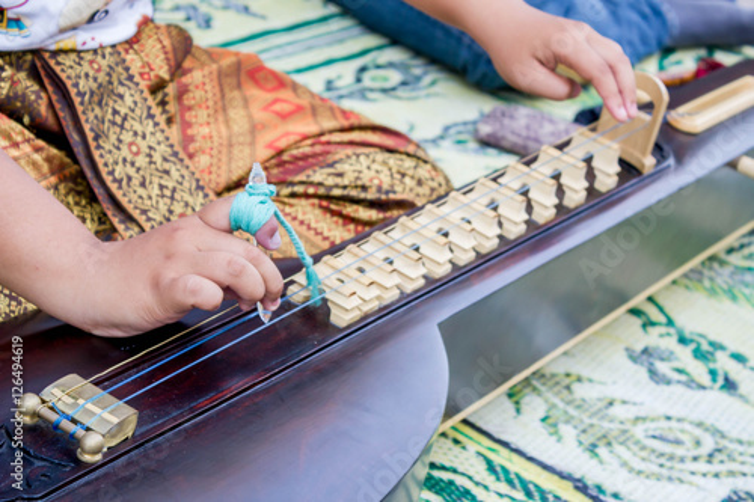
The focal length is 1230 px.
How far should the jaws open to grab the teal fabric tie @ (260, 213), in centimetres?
3.7 centimetres

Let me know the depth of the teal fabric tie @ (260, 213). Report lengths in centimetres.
91.0 centimetres

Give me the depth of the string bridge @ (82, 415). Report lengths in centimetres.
91.7 centimetres

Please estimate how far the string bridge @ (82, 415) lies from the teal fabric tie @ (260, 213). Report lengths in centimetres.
20.1 centimetres

